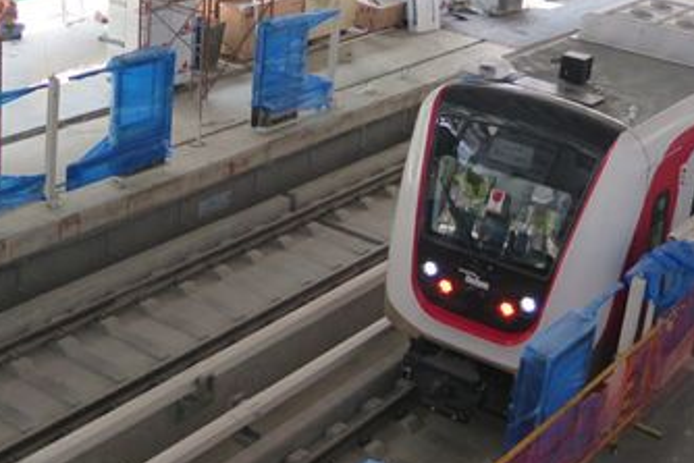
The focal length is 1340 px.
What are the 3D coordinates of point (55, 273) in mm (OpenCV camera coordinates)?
(-2931, 416, 13502)

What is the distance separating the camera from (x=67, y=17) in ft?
67.9

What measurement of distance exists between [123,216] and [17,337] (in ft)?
7.14

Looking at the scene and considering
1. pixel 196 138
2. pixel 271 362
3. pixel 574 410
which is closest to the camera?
pixel 574 410

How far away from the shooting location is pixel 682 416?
11876 mm

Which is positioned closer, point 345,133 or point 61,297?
point 61,297

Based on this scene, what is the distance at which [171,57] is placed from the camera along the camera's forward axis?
45.1ft

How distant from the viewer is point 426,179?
10.7 metres

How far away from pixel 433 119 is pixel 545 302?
1.70 meters

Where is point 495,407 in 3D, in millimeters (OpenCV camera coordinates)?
(1212, 1440, 11021)

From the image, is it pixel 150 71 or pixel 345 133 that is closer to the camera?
pixel 150 71

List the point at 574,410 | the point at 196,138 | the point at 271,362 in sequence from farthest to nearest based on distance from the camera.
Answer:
the point at 196,138, the point at 271,362, the point at 574,410

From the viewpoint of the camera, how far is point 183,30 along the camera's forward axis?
56.1ft

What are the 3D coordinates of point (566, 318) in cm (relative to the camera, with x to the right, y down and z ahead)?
(160, 64, 986)

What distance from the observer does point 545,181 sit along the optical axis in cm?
1019

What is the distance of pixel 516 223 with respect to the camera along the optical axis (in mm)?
10351

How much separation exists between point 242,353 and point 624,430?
3.30 m

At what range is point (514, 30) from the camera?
2243 cm

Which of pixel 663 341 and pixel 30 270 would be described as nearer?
pixel 663 341

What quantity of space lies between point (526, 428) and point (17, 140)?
7873mm

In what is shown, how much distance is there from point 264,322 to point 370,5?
9235mm

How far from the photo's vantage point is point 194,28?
17.2 meters

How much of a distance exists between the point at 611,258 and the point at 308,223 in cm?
559
